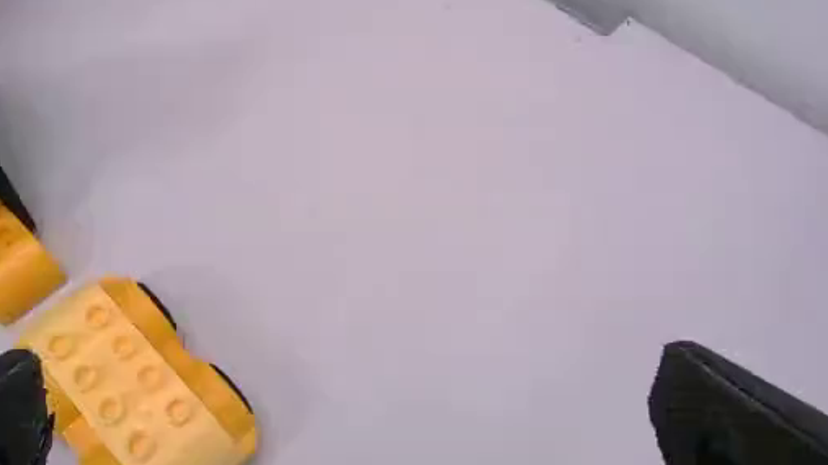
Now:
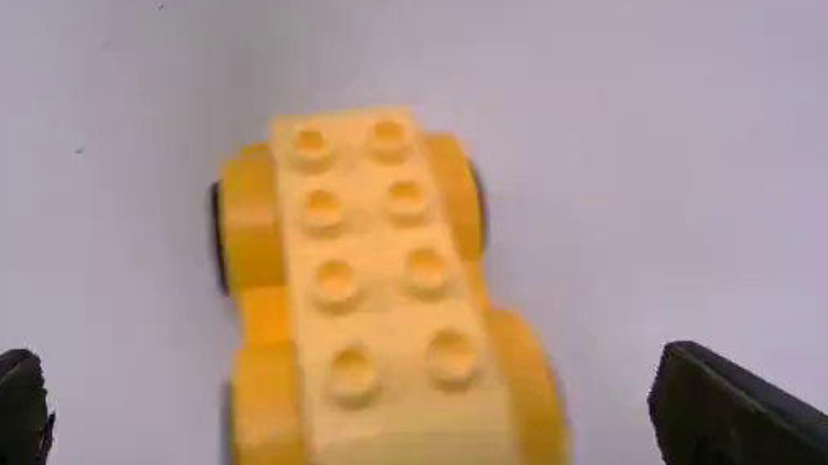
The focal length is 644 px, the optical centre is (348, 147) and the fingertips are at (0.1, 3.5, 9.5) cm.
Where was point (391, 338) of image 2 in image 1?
[148, 419]
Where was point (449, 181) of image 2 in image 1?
[140, 314]
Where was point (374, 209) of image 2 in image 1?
[110, 359]
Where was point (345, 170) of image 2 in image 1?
[85, 345]
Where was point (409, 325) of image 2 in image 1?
[154, 407]
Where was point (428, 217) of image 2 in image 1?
[138, 348]
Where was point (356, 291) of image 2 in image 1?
[122, 406]
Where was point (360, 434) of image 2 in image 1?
out of view
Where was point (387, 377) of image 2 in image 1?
[155, 437]
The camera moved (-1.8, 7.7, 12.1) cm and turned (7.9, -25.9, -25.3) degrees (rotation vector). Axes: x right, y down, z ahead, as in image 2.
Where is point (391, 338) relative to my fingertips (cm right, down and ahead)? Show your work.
Same point in image 1: (148, 419)
Lens distortion: small
Corrected for the turn = (148, 419) rotated by (-7.9, 25.9, 25.3) degrees = (319, 454)
Parallax in y = 454 − 338 = 116 px
Pixels from centre = 454 − 147 = 307 px
Depth = (focal length × move down − pixels from centre × move ahead) / parallax = (644 × 7.7 − 307 × 12.1) / 116 = (4958.8 − 3714.7) / 116 = 1244.1 / 116 = 10.7 cm
Right of the camera = (x − centre x) × depth / focal length = (391 − 348) × 10.7 / 644 = 0.7 cm
Down from the camera = (y − centre y) × depth / focal length = (338 − 147) × 10.7 / 644 = 3.2 cm
From the fingertips = (right, down, depth) − fingertips = (0.7, 3.2, 10.7) − (0.1, 3.5, 9.5) = (0.6, -0.3, 1.2) cm
Would the fingertips close on that exact spot? maybe
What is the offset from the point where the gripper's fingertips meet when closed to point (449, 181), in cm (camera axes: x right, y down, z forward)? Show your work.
Same point in image 1: (140, 314)
Lens distortion: small
Corrected for the turn = (140, 314) rotated by (-7.9, 25.9, 25.3) degrees = (358, 356)
Parallax in y = 356 − 181 = 175 px
Pixels from centre = 356 − 147 = 209 px
Depth = (focal length × move down − pixels from centre × move ahead) / parallax = (644 × 7.7 − 209 × 12.1) / 175 = (4958.8 − 2528.9) / 175 = 2429.9 / 175 = 13.9 cm
Right of the camera = (x − centre x) × depth / focal length = (449 − 348) × 13.9 / 644 = 2.2 cm
Down from the camera = (y − centre y) × depth / focal length = (181 − 147) × 13.9 / 644 = 0.7 cm
From the fingertips = (right, down, depth) − fingertips = (2.2, 0.7, 13.9) − (0.1, 3.5, 9.5) = (2.1, -2.8, 4.4) cm
Would the fingertips close on that exact spot? no
